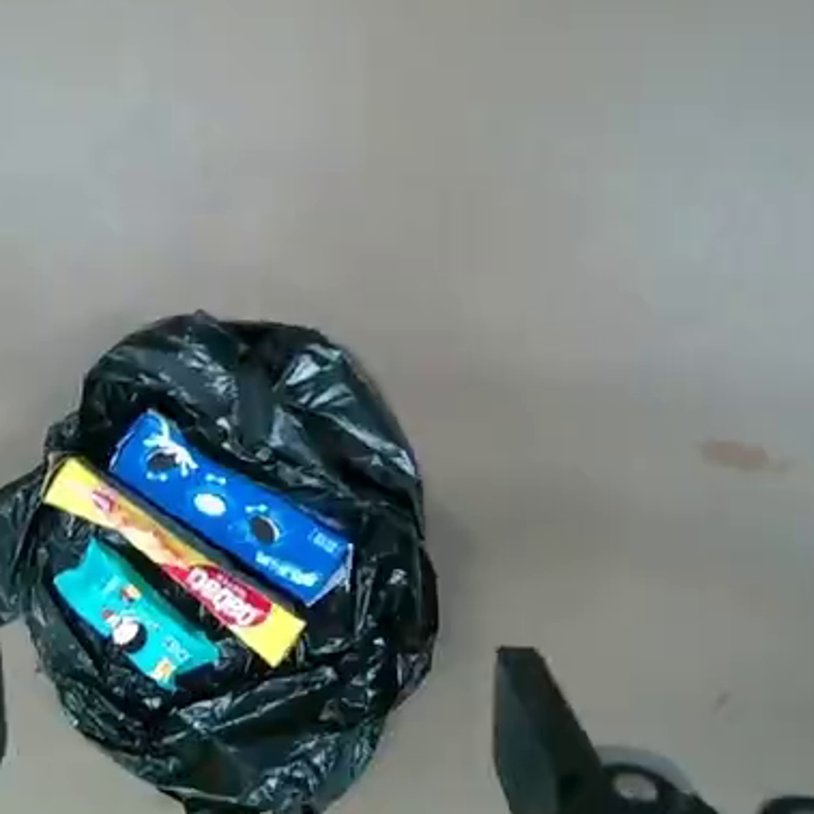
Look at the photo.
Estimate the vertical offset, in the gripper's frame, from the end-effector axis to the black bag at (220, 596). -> 140 mm down
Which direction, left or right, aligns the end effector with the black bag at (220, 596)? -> left
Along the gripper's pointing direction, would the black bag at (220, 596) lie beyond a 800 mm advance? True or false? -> false
